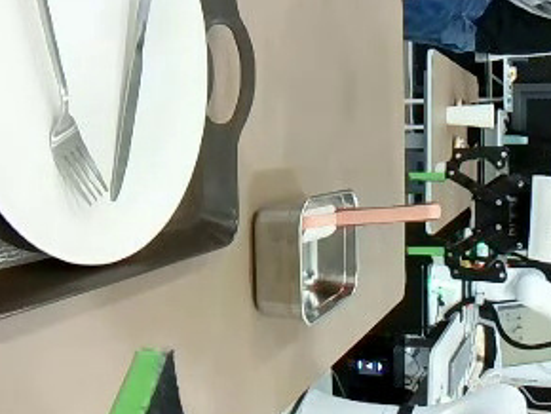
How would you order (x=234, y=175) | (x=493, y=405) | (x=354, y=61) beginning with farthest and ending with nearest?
(x=493, y=405)
(x=354, y=61)
(x=234, y=175)

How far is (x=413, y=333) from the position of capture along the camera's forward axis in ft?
7.09

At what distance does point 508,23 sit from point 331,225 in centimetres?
197.2

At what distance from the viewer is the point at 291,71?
2.497 ft

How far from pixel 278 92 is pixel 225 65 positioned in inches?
4.91

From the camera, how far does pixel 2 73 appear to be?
1.137ft

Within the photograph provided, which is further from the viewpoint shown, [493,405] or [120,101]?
[493,405]

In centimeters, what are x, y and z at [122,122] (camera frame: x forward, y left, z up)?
(45.4, 10.3, 5.6)

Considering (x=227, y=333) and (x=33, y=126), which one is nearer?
(x=33, y=126)

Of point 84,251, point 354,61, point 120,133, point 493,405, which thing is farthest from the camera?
point 493,405

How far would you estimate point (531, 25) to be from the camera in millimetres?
2366

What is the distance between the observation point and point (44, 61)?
37.8 cm

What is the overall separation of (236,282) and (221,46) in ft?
0.72

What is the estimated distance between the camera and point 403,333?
217.4 centimetres

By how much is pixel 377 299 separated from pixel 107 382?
691mm

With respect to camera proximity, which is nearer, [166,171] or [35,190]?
[35,190]

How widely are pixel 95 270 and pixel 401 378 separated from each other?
79.46 inches

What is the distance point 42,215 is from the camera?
378mm

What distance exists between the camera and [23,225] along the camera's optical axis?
35.9cm

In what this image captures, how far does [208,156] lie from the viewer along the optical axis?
1.853 ft

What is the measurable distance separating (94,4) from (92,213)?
5.17 inches

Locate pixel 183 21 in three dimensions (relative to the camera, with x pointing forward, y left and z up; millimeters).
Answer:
(505, 71, 138)

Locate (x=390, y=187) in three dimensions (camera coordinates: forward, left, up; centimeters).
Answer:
(117.9, -19.7, 3.4)
